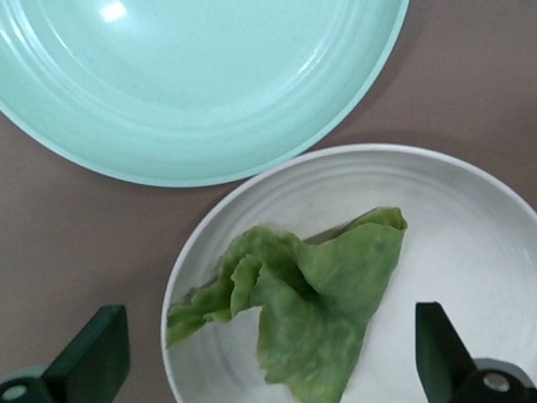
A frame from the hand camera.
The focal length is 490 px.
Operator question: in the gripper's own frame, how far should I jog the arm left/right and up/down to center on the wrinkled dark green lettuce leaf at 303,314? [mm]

Aligning the claw with the wrinkled dark green lettuce leaf at 303,314 in the tool frame takes 10 mm to the right and 32 mm down.

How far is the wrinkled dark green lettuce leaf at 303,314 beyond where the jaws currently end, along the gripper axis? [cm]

The wrinkled dark green lettuce leaf at 303,314: 5.9 cm.

